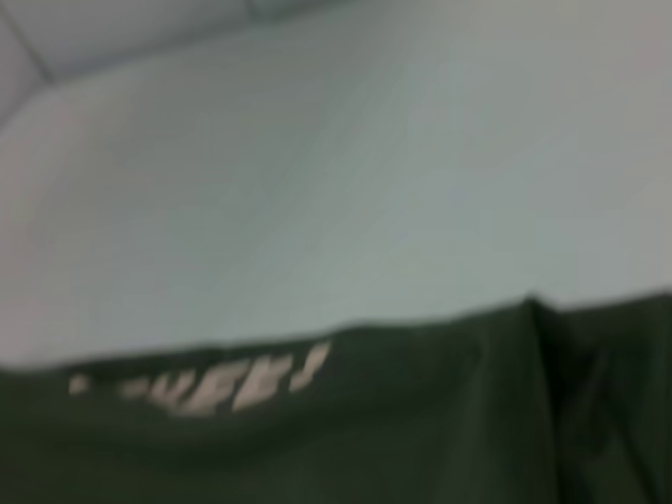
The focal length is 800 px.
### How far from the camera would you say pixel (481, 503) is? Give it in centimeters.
I'd say 30.3 cm.

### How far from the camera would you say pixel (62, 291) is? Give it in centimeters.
I'd say 66.5 cm.

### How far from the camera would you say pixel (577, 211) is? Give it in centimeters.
I'd say 46.5 cm.

